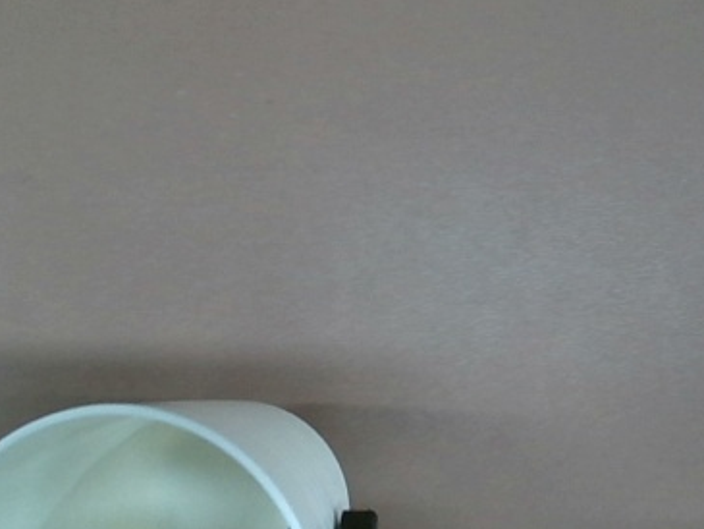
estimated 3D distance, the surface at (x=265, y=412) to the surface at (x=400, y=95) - 4 inches
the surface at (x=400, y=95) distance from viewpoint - 9 inches
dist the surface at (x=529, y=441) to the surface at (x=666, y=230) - 3 inches
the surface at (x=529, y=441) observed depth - 9 inches
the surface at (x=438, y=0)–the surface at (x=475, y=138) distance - 2 inches
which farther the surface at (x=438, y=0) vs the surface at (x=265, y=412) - The surface at (x=438, y=0)
